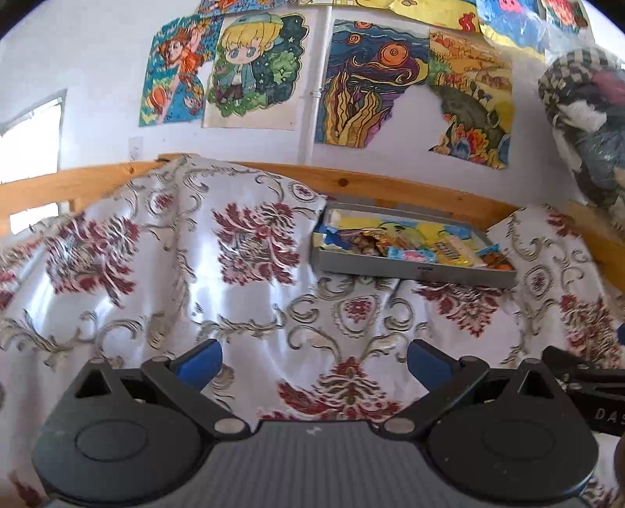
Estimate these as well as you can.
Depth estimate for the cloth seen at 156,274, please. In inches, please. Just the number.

13.4

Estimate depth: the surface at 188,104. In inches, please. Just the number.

26.3

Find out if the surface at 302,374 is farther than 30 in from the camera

No.

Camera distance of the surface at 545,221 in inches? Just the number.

18.4

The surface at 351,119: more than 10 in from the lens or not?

Yes.

